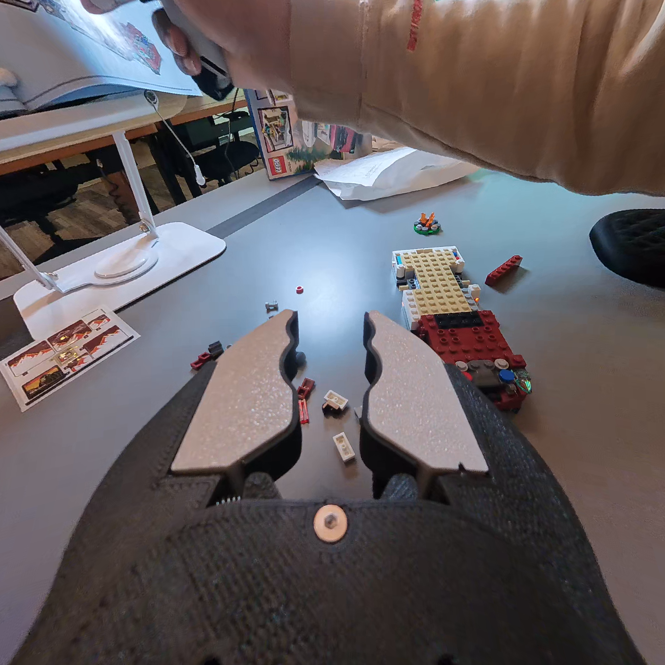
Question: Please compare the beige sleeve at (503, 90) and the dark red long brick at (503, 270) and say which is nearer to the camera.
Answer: The beige sleeve

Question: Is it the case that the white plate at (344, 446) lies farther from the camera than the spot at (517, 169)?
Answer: No

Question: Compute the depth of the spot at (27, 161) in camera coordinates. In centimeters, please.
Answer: ~102.9 centimeters

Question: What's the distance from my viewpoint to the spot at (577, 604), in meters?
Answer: ~0.044 meters

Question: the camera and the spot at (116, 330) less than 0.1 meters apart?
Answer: No

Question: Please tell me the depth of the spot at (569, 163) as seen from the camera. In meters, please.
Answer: ~0.219 meters

